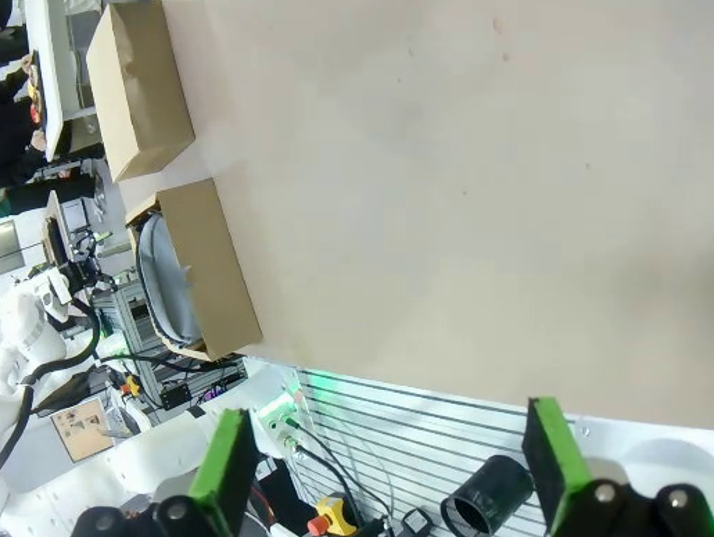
| far object the spot at pixel (311, 491) vs the spot at pixel (408, 138) | spot at pixel (311, 491) |
| farther from lens, the spot at pixel (49, 142) or the spot at pixel (369, 236) | spot at pixel (49, 142) |
| lens-to-spot at pixel (639, 275) distance (centimeters) | 27.9 |
